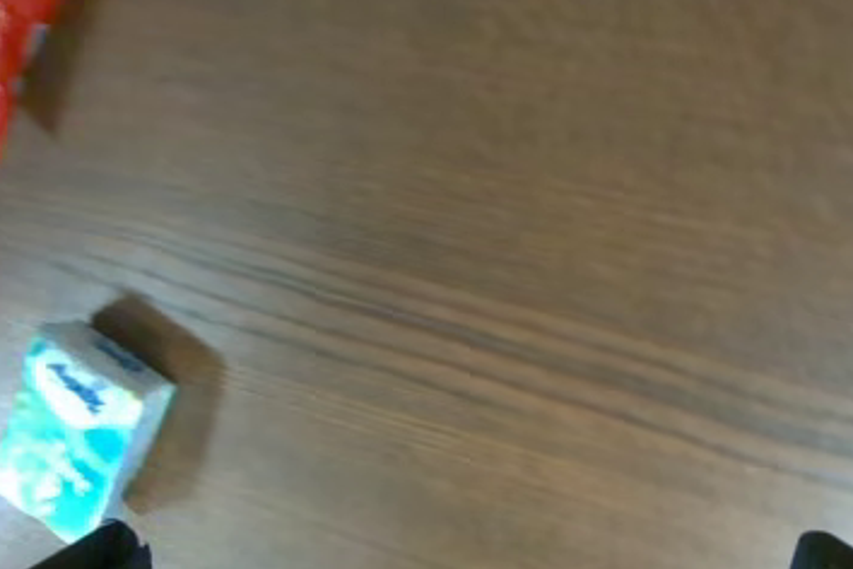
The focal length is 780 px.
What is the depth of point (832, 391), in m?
0.223
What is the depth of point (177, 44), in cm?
27.7
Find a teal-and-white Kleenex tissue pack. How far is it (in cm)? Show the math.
Location: (92, 401)
Edges: (34, 514), (114, 344)
Size in the image = sqrt((114 - 34)^2 + (514 - 344)^2) = 188 px
Real size ≈ 7.3 cm
Distance from the camera = focal length * real size / size in the image = 780 * 7.3 / 188 = 30.3 cm
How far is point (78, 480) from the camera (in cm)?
29.5
